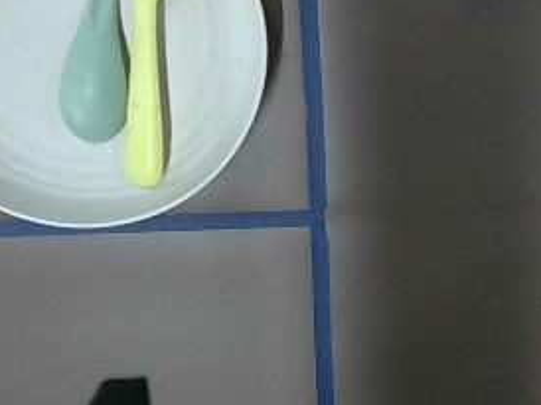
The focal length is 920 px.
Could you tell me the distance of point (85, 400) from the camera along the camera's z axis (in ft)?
1.93

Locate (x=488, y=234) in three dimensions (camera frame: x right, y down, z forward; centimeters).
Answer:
(12.5, 1.8, 52.6)

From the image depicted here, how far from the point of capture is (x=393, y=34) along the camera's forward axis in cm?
48.7

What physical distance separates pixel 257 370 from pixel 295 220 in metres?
0.10

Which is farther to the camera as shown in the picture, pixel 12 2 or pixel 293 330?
pixel 293 330

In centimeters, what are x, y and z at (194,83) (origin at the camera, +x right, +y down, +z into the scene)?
(-4.1, -6.5, 50.3)

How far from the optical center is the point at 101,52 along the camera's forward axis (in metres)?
0.49

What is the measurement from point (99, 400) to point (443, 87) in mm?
388

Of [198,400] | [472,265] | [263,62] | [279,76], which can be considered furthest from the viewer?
[198,400]

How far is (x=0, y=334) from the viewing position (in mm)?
574

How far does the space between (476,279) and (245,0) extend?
209mm

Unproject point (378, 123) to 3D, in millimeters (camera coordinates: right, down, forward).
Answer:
(59, -44, 507)

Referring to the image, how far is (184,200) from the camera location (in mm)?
533

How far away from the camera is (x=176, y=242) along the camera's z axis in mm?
544

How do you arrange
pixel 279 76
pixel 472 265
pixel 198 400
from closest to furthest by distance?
1. pixel 279 76
2. pixel 472 265
3. pixel 198 400

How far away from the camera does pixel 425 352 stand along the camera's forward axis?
55.8cm

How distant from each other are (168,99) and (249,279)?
0.385 feet

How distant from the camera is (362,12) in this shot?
0.48 metres

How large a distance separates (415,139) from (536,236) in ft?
0.30

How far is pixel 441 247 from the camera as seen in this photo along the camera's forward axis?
1.745ft

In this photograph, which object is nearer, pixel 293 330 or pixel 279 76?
pixel 279 76

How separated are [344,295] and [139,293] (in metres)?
0.12

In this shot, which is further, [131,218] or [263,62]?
[131,218]
